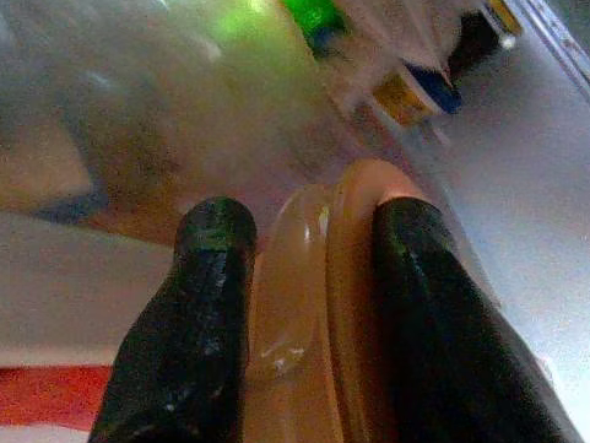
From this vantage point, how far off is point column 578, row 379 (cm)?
about 41.1 cm

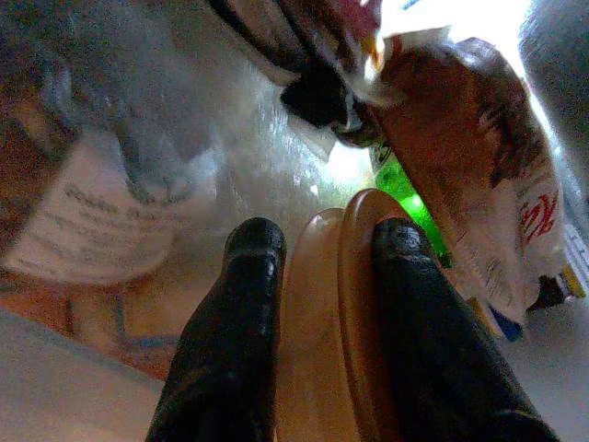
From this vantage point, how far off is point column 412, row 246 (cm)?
about 8.0 cm

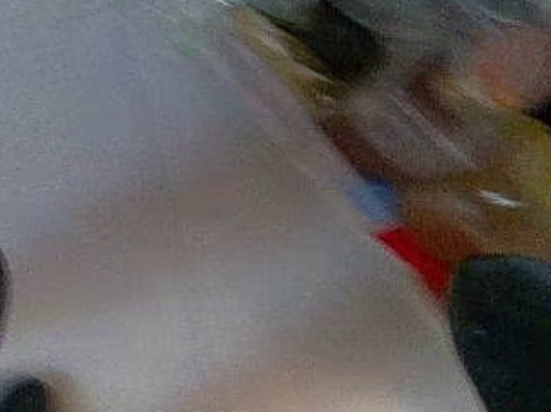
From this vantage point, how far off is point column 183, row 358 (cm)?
about 62.0 cm

